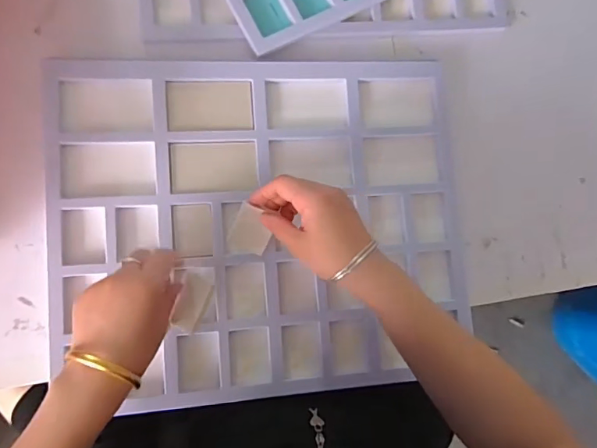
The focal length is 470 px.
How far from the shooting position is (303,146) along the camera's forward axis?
50.8cm

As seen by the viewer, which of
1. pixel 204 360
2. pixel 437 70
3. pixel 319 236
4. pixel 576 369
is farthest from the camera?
pixel 576 369

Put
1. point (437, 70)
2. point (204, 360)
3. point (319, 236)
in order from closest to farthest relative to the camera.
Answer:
1. point (319, 236)
2. point (204, 360)
3. point (437, 70)

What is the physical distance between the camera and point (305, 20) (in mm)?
513

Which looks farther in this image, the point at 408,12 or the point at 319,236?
the point at 408,12

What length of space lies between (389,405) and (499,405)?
0.531 feet

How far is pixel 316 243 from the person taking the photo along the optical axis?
401 mm

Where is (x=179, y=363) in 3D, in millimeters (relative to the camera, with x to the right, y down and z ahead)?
(-117, 137, 461)

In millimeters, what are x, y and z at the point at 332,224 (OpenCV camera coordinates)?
(29, 0, 398)

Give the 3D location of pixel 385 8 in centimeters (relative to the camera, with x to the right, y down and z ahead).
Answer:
(10.3, -25.5, 55.2)

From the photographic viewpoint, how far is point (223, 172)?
49.0 centimetres

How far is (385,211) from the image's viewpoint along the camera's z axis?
0.52 metres

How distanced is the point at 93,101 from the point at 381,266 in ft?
1.08

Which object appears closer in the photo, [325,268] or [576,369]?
[325,268]

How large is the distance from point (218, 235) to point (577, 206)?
0.43 m

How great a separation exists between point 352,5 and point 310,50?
6.9 cm

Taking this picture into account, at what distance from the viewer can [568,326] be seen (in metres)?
1.20

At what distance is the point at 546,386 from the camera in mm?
1283

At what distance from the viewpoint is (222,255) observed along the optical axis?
1.571 ft

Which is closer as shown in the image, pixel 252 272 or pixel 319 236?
pixel 319 236

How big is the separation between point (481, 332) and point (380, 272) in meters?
1.06

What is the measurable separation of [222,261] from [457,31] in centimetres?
38.2

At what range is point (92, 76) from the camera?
47.3cm
